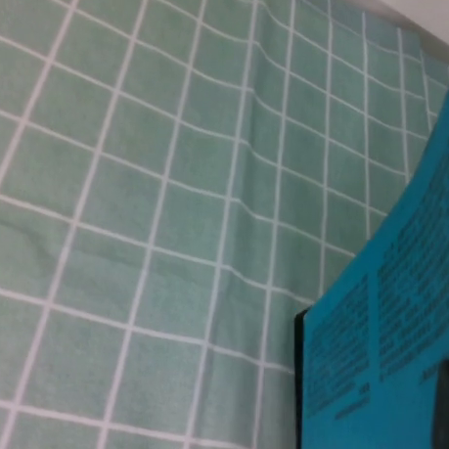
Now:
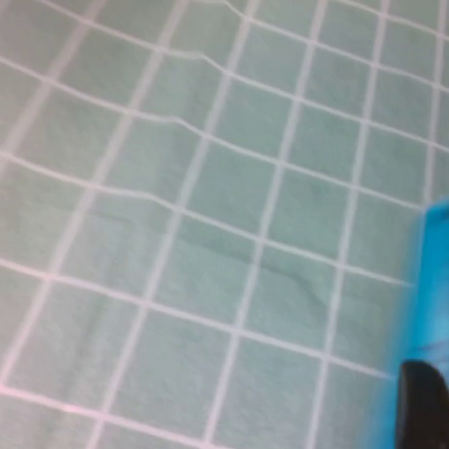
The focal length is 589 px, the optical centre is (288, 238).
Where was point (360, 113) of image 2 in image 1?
[113, 83]
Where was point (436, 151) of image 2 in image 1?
[181, 127]
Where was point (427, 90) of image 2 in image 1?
[181, 71]
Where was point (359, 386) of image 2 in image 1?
[78, 330]
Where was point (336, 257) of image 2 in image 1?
[70, 215]
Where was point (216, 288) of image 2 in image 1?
out of view
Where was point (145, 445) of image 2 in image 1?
out of view
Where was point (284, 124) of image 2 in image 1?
[31, 83]
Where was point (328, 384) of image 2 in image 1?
[48, 328]
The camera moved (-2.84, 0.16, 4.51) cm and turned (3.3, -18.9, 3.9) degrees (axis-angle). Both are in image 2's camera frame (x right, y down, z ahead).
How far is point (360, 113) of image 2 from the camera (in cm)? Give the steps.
Match in image 1: (113, 83)
Lens distortion: small
With the camera's turn undone = (113, 83) rotated by (-3.3, 18.9, -3.9) degrees = (305, 130)
Disparity in x = 305 - 360 = -55 px
Pixels from centre = 305 - 288 = 17 px
Depth = (focal length × move right - pixels from centre × move ahead) / disparity = (589 × (-2.84) - 17 × 4.51) / (-55) = (-1672.76 - 76.67) / (-55) = -1749.43 / (-55) = 31.8 cm
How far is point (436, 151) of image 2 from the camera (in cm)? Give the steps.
Match in image 1: (181, 127)
Lens distortion: small
With the camera's turn undone = (181, 127) rotated by (-3.3, 18.9, -3.9) degrees = (371, 163)
Disparity in x = 371 - 436 = -65 px
Pixels from centre = 371 - 288 = 83 px
Depth = (focal length × move right - pixels from centre × move ahead) / disparity = (589 × (-2.84) - 83 × 4.51) / (-65) = (-1672.76 - 374.33) / (-65) = -2047.09 / (-65) = 31.5 cm
